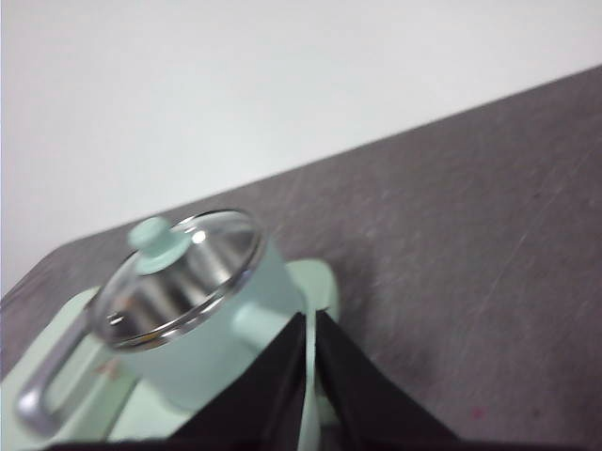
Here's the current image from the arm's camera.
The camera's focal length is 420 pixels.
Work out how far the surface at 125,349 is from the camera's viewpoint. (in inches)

11.7in.

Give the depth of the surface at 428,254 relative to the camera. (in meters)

0.451m.

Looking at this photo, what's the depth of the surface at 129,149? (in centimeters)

85.7cm.

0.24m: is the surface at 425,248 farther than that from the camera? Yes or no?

Yes.

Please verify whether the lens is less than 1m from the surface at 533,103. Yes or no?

Yes.

